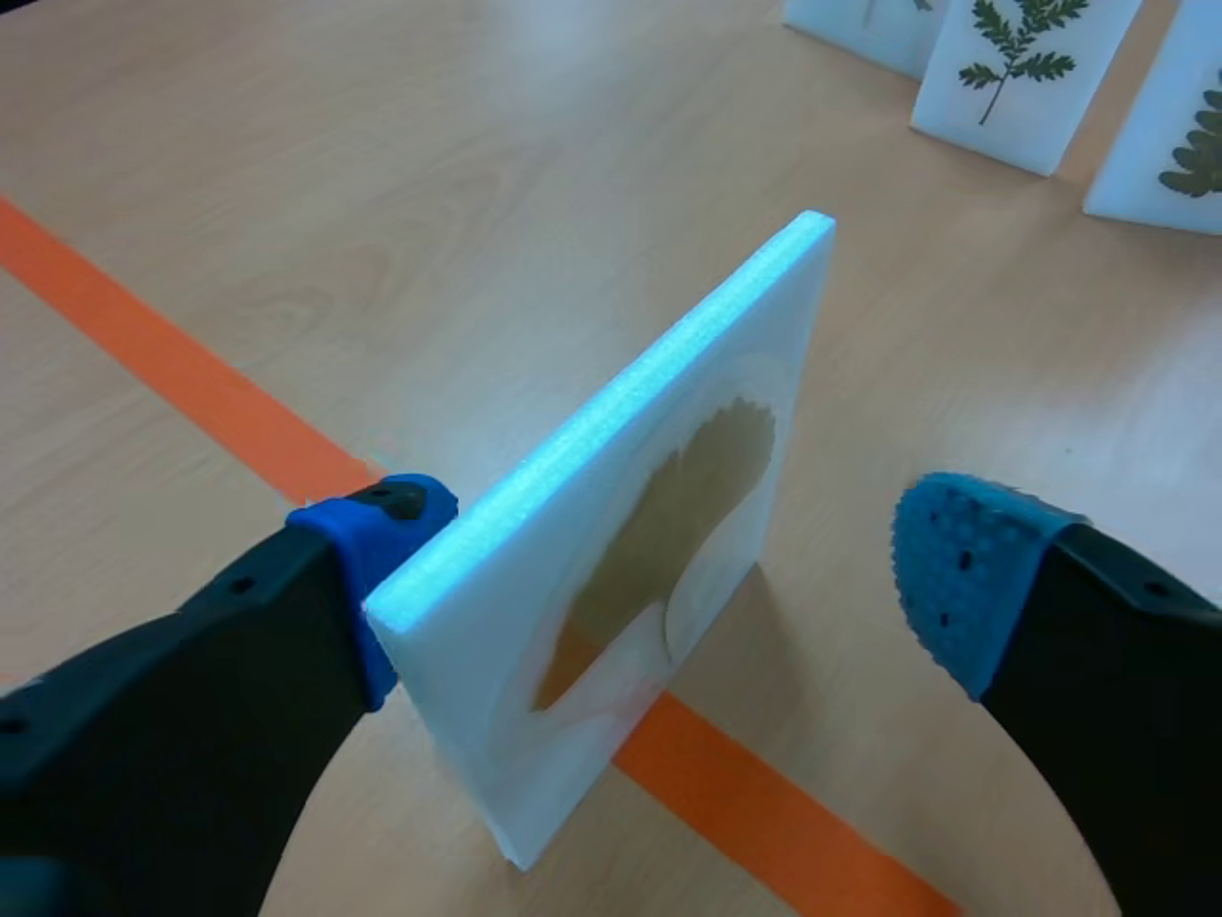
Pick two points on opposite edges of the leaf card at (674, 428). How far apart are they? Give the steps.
True span ~ 8.9 cm
Edge pixels: (439, 747), (830, 219)
Apparent span = sqrt((830 - 439)**2 + (747 - 219)**2) = 657 px
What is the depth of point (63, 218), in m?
0.272
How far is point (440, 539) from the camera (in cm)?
7.5
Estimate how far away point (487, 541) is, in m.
0.075
